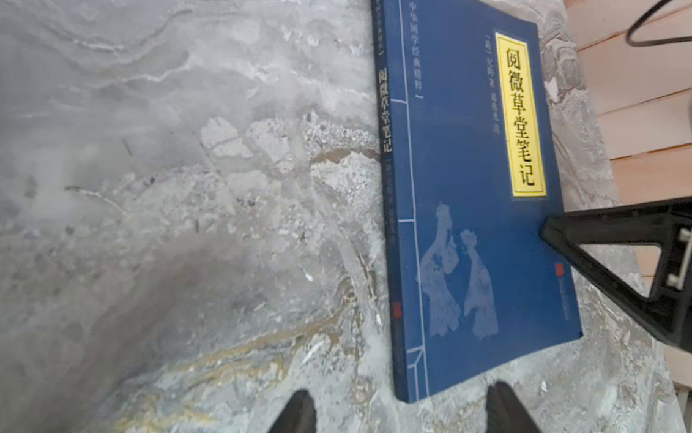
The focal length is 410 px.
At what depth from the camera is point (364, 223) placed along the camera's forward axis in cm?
17.1

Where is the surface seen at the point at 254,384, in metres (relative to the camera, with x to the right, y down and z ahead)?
(-0.028, 0.049, 0.142)

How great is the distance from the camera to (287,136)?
0.152m

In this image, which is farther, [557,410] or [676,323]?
[557,410]

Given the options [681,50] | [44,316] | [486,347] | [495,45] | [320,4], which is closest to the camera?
[44,316]

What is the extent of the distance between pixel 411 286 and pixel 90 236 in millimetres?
110

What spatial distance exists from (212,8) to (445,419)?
0.184m

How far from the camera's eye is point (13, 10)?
0.111 metres

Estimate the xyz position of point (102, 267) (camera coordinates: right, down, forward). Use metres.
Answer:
(-0.062, 0.012, 0.120)

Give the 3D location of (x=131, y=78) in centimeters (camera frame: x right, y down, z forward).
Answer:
(-6.1, -3.8, 12.5)

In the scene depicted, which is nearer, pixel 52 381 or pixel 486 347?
pixel 52 381

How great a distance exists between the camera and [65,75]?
11.6 cm

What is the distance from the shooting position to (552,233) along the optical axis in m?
0.223

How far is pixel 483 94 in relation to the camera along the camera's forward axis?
0.685 ft

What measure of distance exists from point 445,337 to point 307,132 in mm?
100

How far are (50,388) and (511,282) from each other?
0.183 m

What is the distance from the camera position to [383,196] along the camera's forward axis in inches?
6.98

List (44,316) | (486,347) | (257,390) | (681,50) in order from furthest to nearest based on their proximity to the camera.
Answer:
(681,50) → (486,347) → (257,390) → (44,316)

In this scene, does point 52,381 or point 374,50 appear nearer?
point 52,381

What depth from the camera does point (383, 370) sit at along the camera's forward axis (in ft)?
0.566

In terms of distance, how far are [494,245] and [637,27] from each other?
29.4 centimetres

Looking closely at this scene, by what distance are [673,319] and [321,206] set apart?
6.54 inches

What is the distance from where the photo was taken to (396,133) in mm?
172
